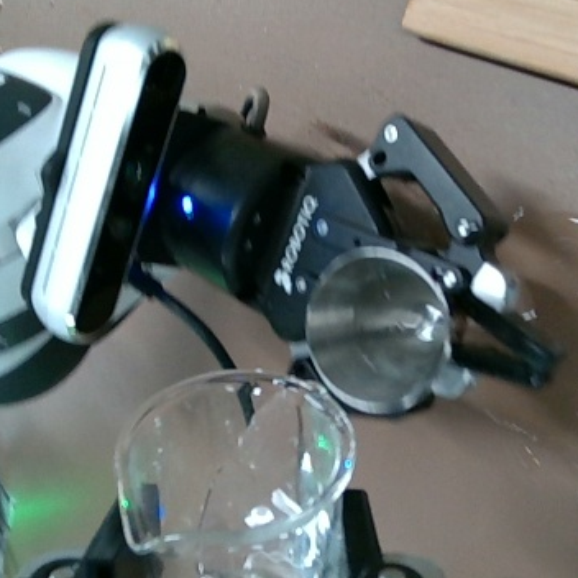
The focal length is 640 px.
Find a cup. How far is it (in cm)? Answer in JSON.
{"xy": [237, 462], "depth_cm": 15.8}
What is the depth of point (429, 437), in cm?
35.1
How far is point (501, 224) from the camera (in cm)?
24.5
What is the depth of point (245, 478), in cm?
15.7
